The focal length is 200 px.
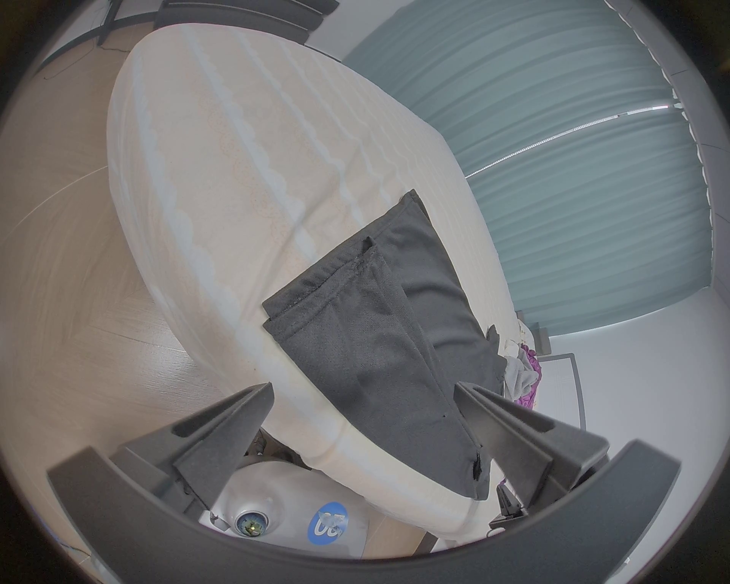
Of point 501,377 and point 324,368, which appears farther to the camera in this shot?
point 501,377

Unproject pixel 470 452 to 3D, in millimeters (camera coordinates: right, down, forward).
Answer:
(213, 320, 296)

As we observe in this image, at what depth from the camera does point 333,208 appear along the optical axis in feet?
0.573

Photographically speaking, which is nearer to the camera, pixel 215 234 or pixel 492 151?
pixel 215 234

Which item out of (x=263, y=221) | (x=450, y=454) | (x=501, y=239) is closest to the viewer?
(x=263, y=221)

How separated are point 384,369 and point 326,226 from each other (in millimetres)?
137

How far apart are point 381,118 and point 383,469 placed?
1.947ft

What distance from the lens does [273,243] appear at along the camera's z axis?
0.421ft

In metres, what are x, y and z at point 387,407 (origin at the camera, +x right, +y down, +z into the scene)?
(0.021, 0.108, 0.169)

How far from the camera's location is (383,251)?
20.6cm

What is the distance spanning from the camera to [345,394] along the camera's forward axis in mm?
141

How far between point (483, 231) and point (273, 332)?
1.070 meters

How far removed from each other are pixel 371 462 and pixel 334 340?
13.8cm

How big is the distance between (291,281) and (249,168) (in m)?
0.095

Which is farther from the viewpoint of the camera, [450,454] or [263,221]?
[450,454]

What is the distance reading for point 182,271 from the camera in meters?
0.098

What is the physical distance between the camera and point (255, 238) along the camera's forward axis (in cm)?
12.0

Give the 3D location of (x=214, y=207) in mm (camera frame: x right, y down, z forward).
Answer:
(-99, -56, 105)

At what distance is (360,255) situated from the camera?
0.181 metres

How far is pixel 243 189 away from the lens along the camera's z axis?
0.386 feet

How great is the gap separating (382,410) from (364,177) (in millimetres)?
257

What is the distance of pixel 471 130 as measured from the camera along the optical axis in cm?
109.5

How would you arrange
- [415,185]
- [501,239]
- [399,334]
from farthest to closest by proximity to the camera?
[501,239] → [415,185] → [399,334]
